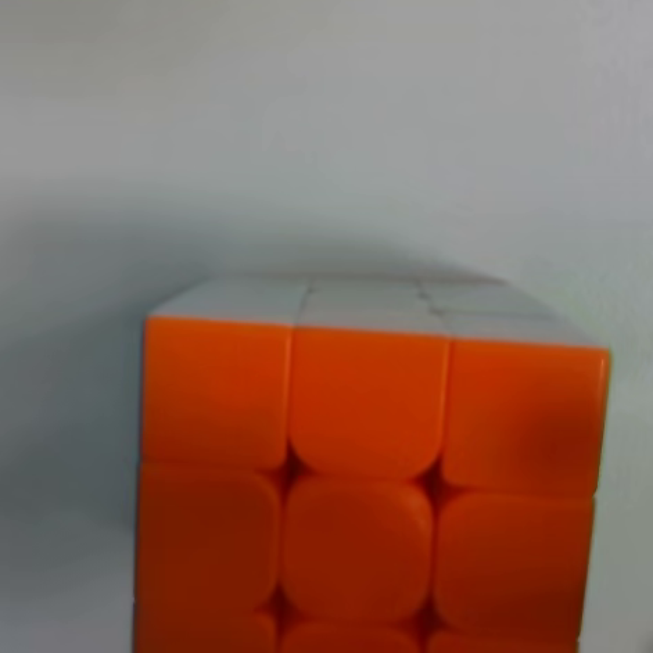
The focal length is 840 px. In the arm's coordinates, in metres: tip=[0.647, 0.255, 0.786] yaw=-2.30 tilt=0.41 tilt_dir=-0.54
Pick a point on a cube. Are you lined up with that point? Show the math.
Cube: pixel (370, 451)
Spot straight below the gripper: (327, 518)
Gap right in the picture: about 0.006 m
Gap up in the picture: about 0.014 m
Picture right, in the arm's axes = (cos(yaw), sin(yaw)) = (cos(-2.30), sin(-2.30)) = (-0.666, -0.746)
Picture up, in the arm's axes = (-sin(yaw), cos(yaw)) = (0.746, -0.666)
Move = gap right * picture right + gap up * picture up = 0.006 * (-0.666, -0.746) + 0.014 * (0.746, -0.666) = (0.006, -0.014) m
Goal = tip + move = (0.647, 0.255) + (0.006, -0.014) = (0.653, 0.241) m
Distance to move = sqrt(0.006^2 + (-0.014)^2) = 0.015 m
Lined up (within 0.02 m)? 0.015 < 0.02, so yes
